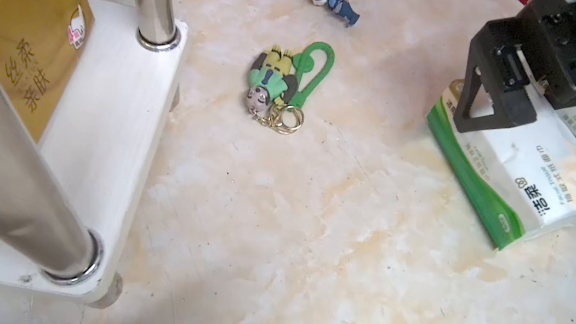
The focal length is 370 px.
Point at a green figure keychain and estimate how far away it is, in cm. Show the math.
Location: (276, 95)
Opposite edges: (254, 63), (311, 92)
Size in the image = sqrt((311 - 254)^2 + (92 - 63)^2) = 64 px
Actual size: about 5.9 cm
Depth = focal length * actual size / size in the image = 370 * 5.9 / 64 = 34.1 cm
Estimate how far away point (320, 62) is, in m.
0.37
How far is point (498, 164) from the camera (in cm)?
28.9
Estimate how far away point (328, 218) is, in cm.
30.0
